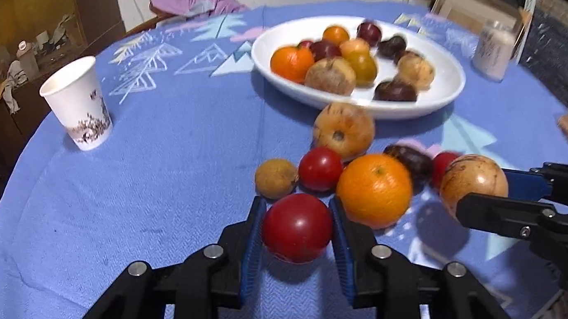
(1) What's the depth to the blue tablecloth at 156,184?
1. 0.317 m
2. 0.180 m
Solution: 2
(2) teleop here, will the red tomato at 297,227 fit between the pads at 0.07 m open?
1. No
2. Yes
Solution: 2
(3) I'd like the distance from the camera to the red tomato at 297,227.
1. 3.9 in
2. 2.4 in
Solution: 1
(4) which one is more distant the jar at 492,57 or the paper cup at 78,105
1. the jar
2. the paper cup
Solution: 1
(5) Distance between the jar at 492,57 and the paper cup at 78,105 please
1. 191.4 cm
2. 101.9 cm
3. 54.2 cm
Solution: 3
